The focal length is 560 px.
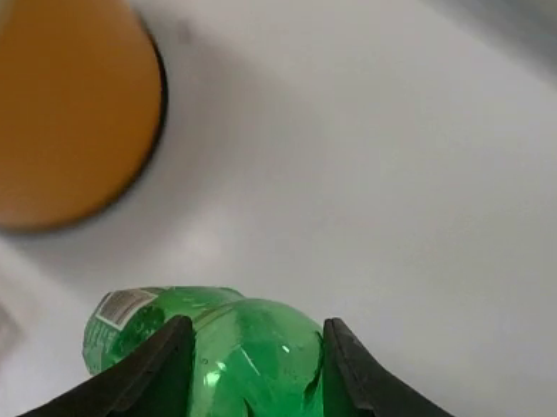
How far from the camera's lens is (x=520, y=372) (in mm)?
457

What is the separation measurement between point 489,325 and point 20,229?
1.363 ft

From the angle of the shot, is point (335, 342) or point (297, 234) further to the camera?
point (297, 234)

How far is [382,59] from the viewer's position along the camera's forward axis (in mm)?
514

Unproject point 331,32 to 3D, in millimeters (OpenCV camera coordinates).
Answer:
(48, -159, 520)

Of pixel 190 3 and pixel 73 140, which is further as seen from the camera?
pixel 190 3

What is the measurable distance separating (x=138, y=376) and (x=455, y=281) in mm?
416

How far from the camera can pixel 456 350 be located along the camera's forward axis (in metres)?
0.461

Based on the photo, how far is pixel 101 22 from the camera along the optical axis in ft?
1.147

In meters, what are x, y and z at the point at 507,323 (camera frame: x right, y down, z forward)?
(0.194, 0.098, 0.465)

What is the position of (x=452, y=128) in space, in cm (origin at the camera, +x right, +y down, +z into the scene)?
(15.3, -7.0, 50.0)

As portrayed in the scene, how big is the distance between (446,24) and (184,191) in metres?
0.279

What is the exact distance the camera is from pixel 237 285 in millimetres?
476

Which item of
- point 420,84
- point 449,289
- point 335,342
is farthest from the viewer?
point 420,84

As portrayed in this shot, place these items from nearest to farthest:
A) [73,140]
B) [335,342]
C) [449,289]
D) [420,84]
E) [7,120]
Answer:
[335,342] < [7,120] < [73,140] < [449,289] < [420,84]

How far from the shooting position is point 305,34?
520 millimetres

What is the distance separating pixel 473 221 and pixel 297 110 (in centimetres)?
18.2

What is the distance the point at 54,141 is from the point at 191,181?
162 millimetres

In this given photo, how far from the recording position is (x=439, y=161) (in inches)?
19.46

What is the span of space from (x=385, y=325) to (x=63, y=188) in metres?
0.276

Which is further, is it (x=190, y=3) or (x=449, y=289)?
(x=190, y=3)

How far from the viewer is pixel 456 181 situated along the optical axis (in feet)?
1.609

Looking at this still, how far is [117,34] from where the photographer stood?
37.9 centimetres
